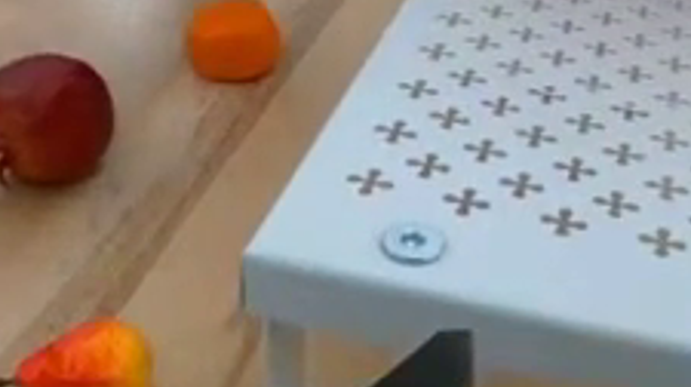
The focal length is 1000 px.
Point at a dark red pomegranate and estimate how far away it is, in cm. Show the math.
Pixel: (41, 112)
Endpoints: (36, 56), (36, 182)
Size in the image = 182 - 56 = 126 px
Actual size ≈ 4.5 cm
Distance from the camera = focal length · actual size / size in the image = 1000 · 4.5 / 126 = 35.7 cm
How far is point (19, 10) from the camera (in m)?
0.474
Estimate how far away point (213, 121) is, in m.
0.414
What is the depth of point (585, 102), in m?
0.188
